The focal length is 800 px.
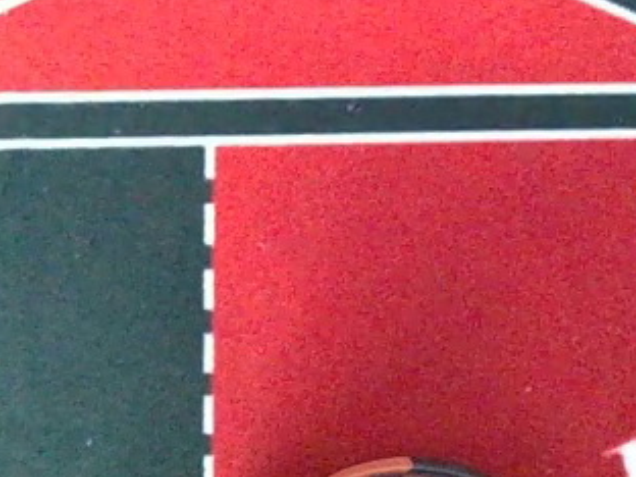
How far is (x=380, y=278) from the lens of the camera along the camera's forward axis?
0.306 ft

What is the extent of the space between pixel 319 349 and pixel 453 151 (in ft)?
0.092

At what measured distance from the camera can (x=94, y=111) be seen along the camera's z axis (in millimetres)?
93

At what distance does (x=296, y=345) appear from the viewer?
9.5cm

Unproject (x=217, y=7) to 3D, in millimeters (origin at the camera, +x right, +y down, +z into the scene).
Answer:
(-11, -25, 91)

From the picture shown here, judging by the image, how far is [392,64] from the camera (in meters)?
0.091

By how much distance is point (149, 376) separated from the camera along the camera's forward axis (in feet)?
0.315

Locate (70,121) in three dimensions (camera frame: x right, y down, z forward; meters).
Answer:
(-0.027, -0.013, 0.093)

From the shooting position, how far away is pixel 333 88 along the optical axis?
0.300 ft

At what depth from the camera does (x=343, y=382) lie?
0.311 feet

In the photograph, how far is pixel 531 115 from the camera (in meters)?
0.091

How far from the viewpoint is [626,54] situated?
0.293ft

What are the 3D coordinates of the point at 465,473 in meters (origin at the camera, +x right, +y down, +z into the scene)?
(0.017, 0.028, 0.090)

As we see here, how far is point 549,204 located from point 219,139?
39 millimetres

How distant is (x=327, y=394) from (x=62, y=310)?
3.2 cm

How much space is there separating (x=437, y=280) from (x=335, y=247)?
13 mm

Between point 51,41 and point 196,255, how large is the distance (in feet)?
0.092

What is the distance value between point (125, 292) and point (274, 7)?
37mm
